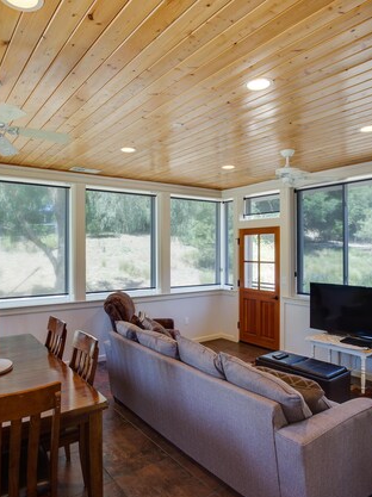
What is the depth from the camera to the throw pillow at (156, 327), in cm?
353.0
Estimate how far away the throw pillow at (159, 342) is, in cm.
301.0
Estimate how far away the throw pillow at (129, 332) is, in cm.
346.7
